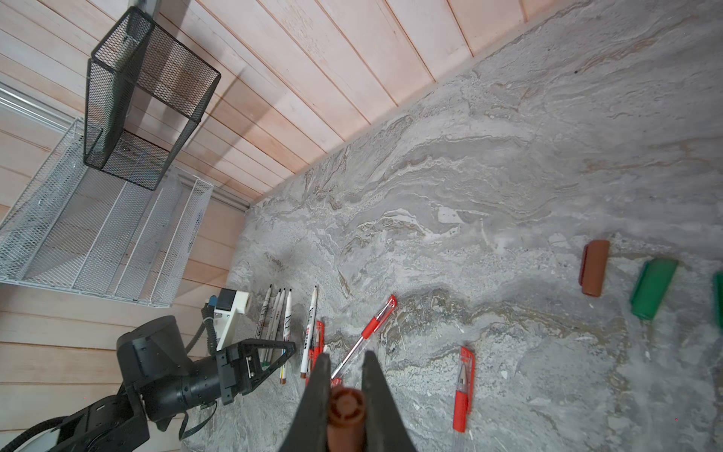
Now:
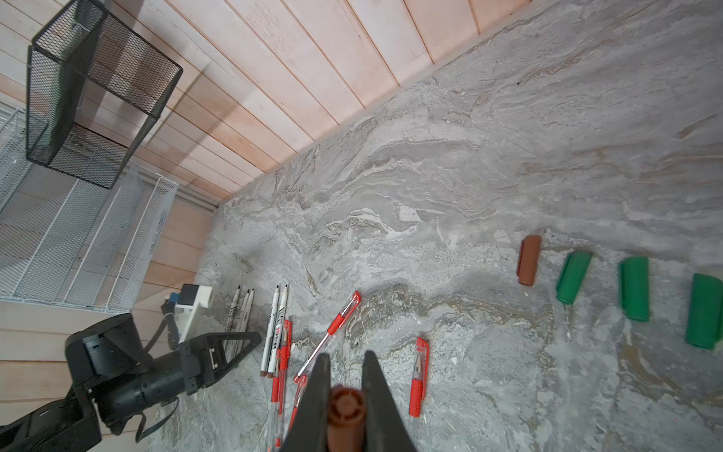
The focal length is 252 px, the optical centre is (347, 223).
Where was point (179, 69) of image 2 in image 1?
[217, 74]
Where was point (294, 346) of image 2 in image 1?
[326, 347]
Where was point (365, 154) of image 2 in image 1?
[399, 153]
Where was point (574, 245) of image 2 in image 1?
[652, 252]
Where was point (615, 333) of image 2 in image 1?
[710, 356]
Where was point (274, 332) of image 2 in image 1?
[305, 333]
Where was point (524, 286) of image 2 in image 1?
[589, 297]
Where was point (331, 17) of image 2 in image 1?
[366, 14]
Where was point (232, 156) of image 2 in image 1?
[264, 158]
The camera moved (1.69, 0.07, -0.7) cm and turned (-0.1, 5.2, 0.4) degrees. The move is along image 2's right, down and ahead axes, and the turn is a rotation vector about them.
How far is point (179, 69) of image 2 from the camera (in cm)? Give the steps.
In image 1: (217, 74)
Lens distortion: small, but non-square pixels can throw off triangulation
Depth ≈ 42.4 cm
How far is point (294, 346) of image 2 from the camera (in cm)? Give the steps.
In image 1: (326, 347)
Lens distortion: small, but non-square pixels can throw off triangulation
Depth ≈ 39.5 cm
